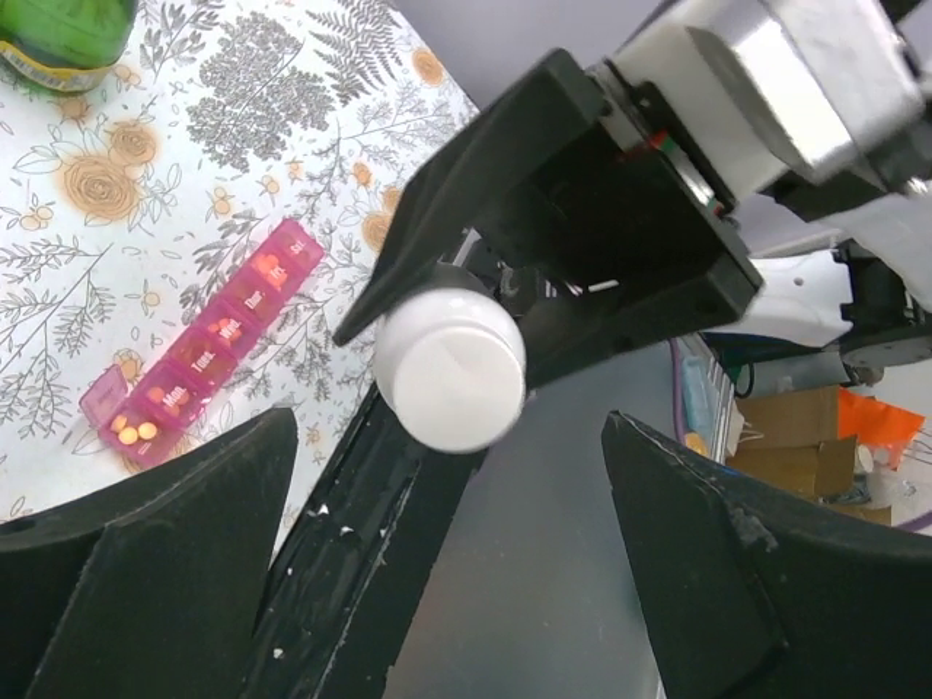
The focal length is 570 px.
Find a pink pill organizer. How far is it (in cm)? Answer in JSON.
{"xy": [143, 421], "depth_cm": 34.4}
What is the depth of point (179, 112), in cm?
40.8
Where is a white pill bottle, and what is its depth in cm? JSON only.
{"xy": [447, 367], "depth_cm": 16.3}
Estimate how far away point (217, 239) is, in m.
0.410
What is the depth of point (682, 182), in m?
0.168
